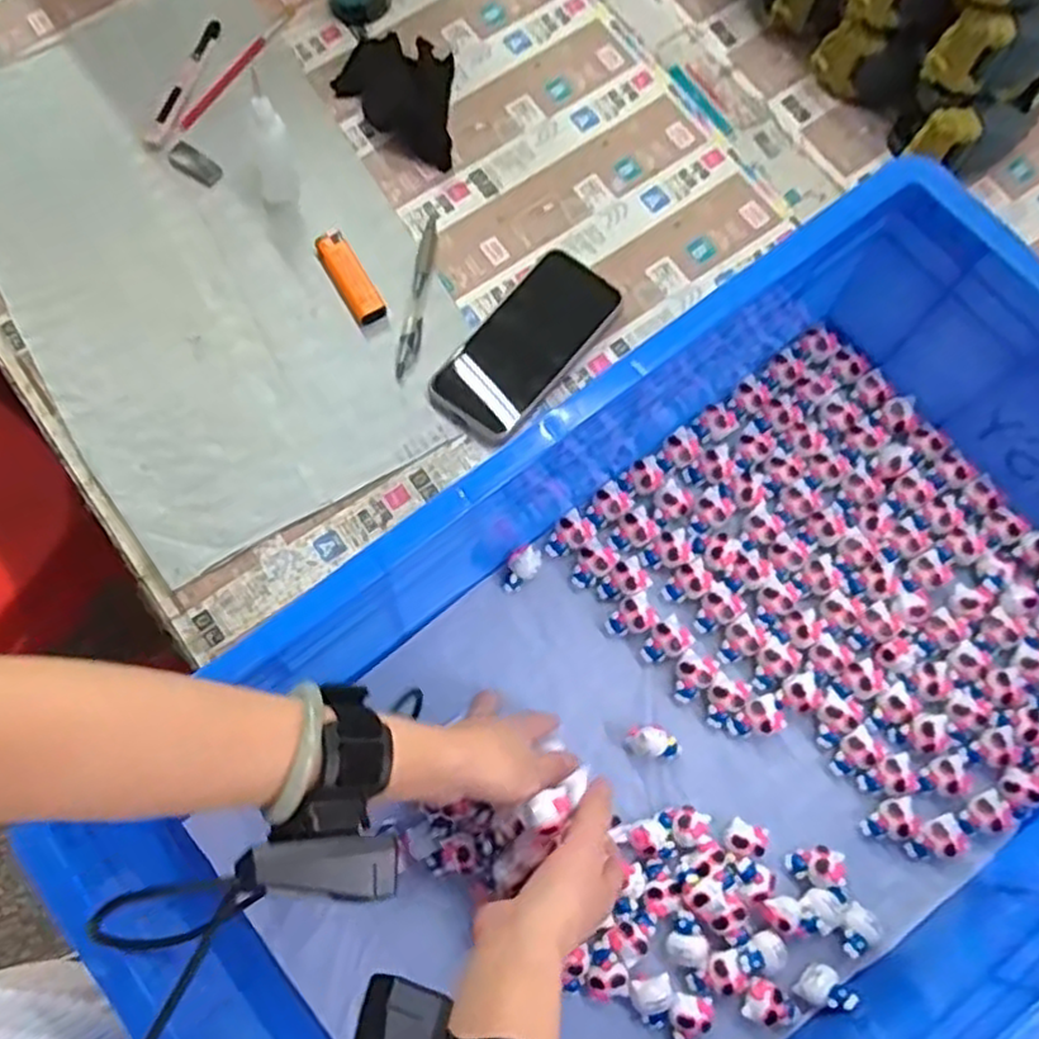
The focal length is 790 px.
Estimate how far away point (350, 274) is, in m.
0.617
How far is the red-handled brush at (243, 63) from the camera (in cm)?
67.6
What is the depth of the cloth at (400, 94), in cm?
66.3
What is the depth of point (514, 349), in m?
0.611
